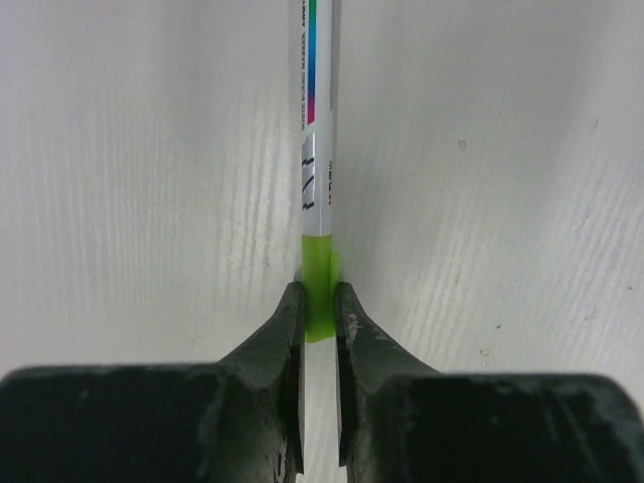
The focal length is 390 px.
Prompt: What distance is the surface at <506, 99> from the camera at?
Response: 12.9cm

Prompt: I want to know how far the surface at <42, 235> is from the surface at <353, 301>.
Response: 12.4cm

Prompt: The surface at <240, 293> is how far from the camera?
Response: 15.3cm

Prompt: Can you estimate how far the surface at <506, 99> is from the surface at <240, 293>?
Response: 11.7cm

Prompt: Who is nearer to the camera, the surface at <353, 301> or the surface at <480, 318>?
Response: the surface at <353, 301>

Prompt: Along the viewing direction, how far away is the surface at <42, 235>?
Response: 15.1cm

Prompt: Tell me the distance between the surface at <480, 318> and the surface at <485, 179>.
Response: 5.3cm

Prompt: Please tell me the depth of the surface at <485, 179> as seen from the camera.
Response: 13.6cm

